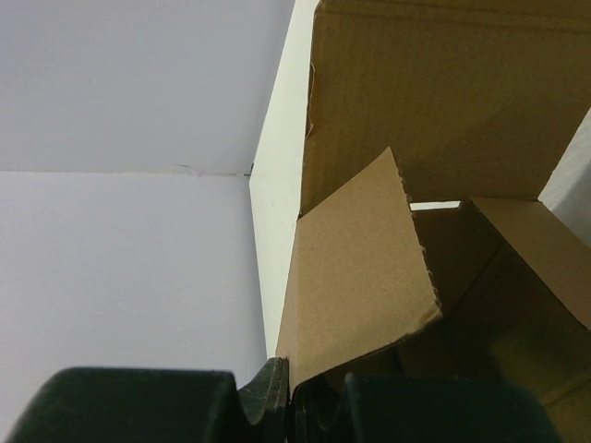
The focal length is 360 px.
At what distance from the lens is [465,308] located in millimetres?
182

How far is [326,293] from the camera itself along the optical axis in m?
0.097

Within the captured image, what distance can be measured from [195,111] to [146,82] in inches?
4.50

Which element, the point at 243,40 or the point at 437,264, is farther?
the point at 243,40

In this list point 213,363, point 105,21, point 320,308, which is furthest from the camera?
point 213,363

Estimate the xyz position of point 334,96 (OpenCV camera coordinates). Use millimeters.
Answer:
(12, -36, 104)

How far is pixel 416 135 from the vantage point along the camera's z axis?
0.377 ft

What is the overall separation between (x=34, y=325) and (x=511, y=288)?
31.41 inches

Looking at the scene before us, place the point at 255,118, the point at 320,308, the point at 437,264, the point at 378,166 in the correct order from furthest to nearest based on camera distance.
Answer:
the point at 255,118
the point at 437,264
the point at 378,166
the point at 320,308

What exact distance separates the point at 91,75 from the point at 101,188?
0.936ft

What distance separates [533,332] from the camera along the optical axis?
0.145m

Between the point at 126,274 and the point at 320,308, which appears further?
the point at 126,274

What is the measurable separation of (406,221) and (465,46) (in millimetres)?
54

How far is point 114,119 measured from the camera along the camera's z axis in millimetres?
736

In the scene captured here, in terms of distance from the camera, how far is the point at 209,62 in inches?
25.97

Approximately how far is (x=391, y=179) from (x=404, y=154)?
0.019 m

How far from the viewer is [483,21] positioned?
3.78 inches

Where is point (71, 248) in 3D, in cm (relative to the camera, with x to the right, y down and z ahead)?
(-46.7, 6.0, 75.8)

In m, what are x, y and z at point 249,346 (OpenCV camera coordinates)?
(-0.091, 0.262, 0.753)

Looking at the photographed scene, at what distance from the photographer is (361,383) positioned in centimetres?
3.4

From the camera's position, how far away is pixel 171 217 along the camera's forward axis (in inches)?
33.36

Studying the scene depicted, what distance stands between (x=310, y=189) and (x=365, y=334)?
0.190 ft

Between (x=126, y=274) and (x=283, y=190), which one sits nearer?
(x=283, y=190)
